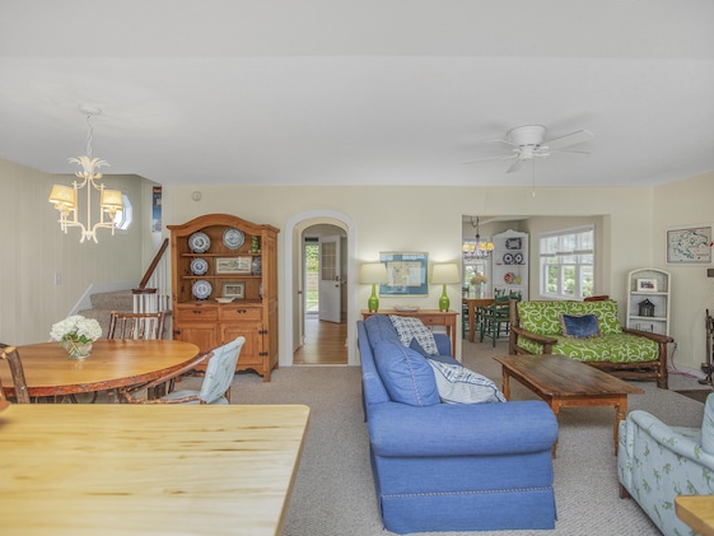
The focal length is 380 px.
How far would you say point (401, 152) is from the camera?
3.70m

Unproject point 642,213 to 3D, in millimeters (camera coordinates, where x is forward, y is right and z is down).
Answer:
(5351, 4049, -777)

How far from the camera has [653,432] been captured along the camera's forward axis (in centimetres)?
195

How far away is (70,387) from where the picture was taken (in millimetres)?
2079

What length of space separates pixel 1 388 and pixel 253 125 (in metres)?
2.28

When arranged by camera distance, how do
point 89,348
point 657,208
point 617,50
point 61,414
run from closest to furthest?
point 61,414 → point 617,50 → point 89,348 → point 657,208

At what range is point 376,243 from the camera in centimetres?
529

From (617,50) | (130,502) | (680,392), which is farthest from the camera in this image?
(680,392)

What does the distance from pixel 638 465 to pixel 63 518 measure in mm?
2596

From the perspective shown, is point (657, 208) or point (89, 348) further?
point (657, 208)

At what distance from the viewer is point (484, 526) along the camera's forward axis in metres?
1.99

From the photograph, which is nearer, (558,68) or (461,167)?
(558,68)

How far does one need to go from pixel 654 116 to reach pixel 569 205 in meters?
2.70

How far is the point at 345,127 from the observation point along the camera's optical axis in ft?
10.1

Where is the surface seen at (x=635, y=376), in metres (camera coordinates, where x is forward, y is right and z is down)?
(4.20, 3.10, 1.20)

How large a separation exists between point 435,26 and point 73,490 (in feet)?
6.91

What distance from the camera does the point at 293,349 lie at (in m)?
5.48

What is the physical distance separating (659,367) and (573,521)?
3.01 meters

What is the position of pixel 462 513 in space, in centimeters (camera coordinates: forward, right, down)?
(198, 55, 128)

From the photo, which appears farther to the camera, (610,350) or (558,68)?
(610,350)

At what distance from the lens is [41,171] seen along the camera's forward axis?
14.7ft

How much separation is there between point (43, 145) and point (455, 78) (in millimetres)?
3639

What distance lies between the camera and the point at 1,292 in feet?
13.1
